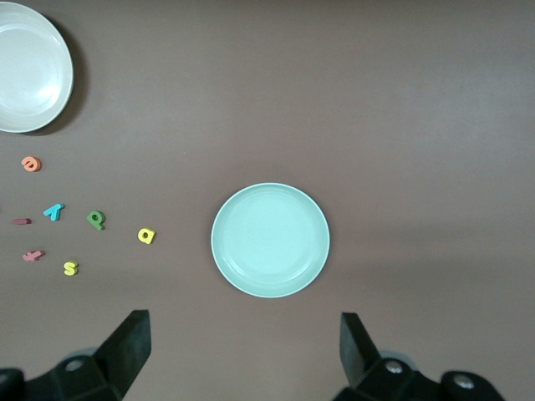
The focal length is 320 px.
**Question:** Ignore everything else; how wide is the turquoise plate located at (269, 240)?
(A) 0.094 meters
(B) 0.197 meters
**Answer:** (B) 0.197 meters

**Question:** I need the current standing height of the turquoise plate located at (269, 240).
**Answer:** 0.019 meters

